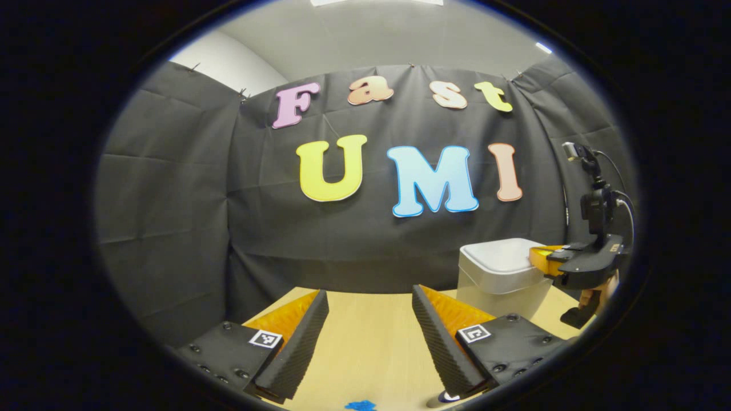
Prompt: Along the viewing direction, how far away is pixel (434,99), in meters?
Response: The camera is 0.750 m from pixel (434,99).

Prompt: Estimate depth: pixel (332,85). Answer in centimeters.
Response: I'd say 81.2 cm.

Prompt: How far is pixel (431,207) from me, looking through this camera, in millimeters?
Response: Maybe 744 mm.

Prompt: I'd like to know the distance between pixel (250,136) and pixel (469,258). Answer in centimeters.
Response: My estimate is 125.1 cm.

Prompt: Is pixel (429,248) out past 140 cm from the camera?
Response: No

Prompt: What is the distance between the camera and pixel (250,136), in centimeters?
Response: About 87.0 cm.

